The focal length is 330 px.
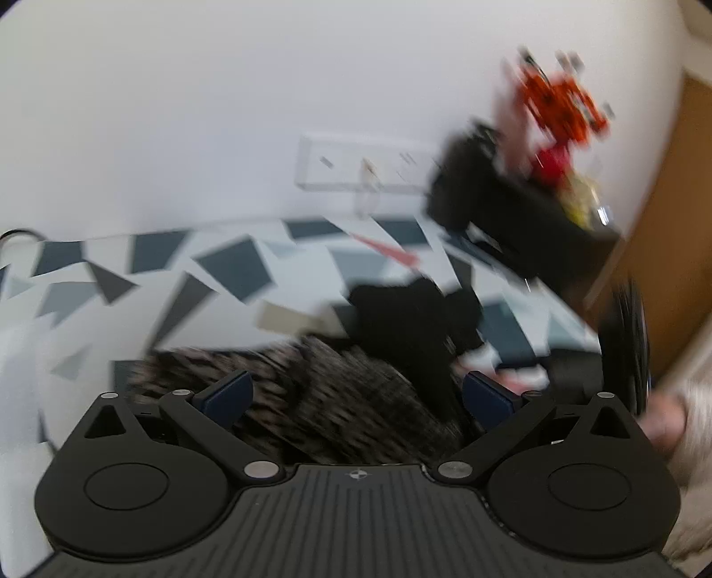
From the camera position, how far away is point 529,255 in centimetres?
61.7

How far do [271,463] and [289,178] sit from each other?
1.722 ft

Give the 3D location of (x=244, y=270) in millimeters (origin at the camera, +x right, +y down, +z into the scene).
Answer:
(-151, -34, 430)

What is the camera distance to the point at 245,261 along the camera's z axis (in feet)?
1.466

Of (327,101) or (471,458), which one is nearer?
(471,458)

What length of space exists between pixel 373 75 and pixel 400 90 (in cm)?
6.1

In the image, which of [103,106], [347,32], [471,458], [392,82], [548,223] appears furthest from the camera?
[548,223]

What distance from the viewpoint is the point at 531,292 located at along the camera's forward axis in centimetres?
54.5

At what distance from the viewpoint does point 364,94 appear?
18.98 inches

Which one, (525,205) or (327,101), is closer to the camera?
(327,101)

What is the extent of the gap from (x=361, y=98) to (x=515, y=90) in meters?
0.405

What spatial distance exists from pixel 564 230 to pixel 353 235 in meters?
0.407

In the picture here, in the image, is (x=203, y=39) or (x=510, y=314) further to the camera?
(x=510, y=314)

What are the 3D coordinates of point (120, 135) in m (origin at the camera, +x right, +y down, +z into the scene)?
(-0.340, -0.233, 0.349)

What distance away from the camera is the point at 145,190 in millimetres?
419

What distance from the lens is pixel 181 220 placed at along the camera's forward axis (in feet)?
1.566

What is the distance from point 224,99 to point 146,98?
4.67 inches

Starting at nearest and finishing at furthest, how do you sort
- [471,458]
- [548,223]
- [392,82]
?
1. [471,458]
2. [392,82]
3. [548,223]

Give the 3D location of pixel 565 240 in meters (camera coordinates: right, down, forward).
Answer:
(0.404, -0.108, 0.545)

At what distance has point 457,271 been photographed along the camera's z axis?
545 mm

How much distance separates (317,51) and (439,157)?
330mm

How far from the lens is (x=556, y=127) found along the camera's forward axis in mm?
565

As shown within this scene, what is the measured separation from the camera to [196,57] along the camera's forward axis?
33.2cm
